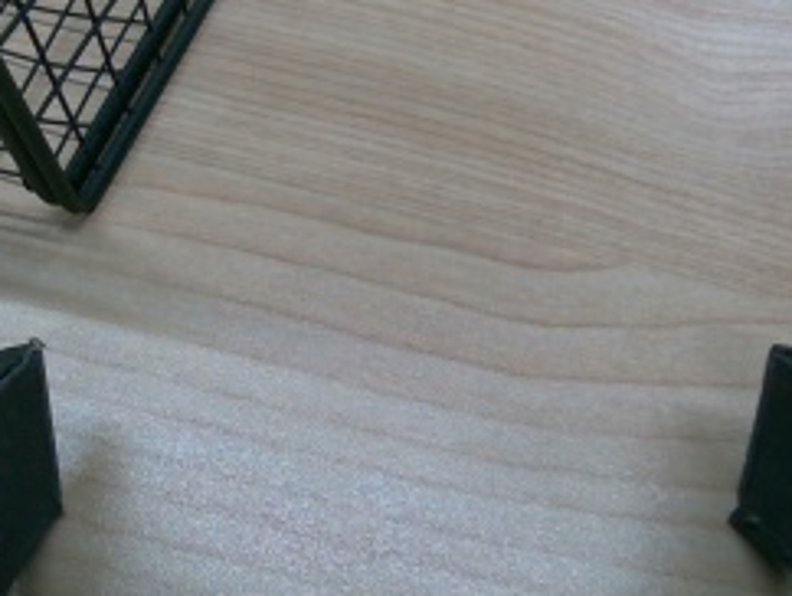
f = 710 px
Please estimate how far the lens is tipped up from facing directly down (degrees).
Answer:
29°
